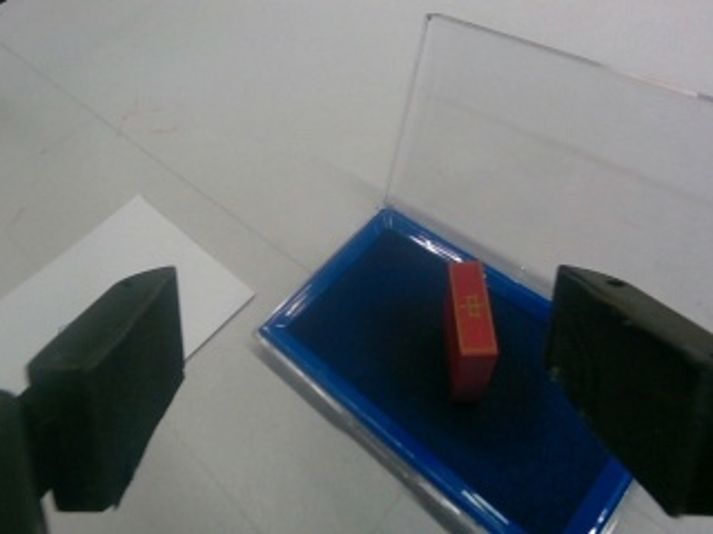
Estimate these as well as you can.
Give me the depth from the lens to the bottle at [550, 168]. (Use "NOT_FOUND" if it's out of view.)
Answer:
NOT_FOUND
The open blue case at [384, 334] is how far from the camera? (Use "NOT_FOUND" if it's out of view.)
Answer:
192 mm.
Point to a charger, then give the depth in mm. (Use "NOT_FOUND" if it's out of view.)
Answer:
NOT_FOUND
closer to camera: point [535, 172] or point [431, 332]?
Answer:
Point [431, 332].
